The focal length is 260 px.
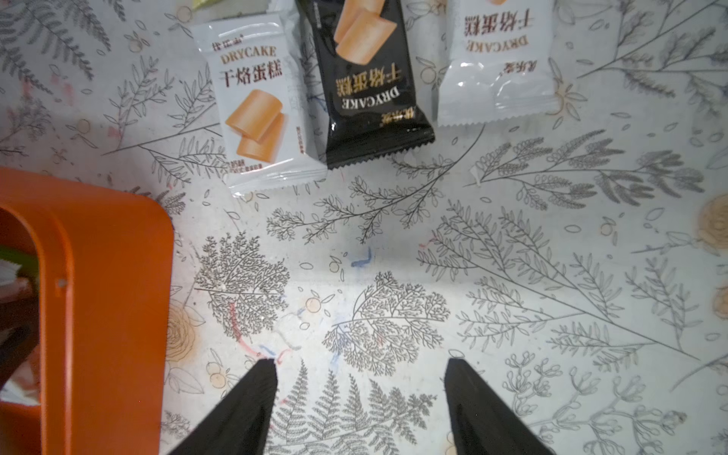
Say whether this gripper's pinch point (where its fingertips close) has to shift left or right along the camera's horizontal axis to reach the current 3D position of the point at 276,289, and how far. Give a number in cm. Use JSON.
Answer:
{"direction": "left", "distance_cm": 5.1}

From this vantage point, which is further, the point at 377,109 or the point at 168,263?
the point at 168,263

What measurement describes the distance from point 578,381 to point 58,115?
0.338 meters

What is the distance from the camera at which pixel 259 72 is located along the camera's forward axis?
12.6 cm

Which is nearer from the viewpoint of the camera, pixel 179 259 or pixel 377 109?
pixel 377 109

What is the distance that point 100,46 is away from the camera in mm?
146

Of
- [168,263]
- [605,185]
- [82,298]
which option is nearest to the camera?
[82,298]

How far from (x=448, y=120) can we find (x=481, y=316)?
4.01 inches

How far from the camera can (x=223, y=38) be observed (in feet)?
0.412

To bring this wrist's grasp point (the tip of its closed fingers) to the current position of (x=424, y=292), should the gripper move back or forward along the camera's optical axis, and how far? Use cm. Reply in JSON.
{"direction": "forward", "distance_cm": 5.1}

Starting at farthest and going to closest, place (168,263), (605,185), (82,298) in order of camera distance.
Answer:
1. (168,263)
2. (605,185)
3. (82,298)

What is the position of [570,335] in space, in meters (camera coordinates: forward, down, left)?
(0.142, 0.056, -0.117)

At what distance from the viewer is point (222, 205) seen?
0.151 m

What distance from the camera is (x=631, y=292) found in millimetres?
136

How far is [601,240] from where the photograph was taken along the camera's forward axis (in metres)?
0.135

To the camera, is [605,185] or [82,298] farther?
[605,185]

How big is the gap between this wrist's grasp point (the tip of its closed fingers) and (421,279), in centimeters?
6.5

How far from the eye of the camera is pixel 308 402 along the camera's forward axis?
16.1cm

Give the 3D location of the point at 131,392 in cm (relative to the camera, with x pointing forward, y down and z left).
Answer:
(14.4, 8.7, 13.0)

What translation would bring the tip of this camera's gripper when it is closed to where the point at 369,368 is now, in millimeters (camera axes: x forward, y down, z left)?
(59, 29, -5)

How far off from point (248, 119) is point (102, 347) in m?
0.125

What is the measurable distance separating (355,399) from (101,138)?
213 mm

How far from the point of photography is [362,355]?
154 millimetres

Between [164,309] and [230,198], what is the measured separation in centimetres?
7.8

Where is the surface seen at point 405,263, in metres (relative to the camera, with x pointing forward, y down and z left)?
(0.145, 0.019, -0.025)

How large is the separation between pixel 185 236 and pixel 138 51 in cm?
10.1

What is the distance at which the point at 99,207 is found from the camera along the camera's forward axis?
0.403ft
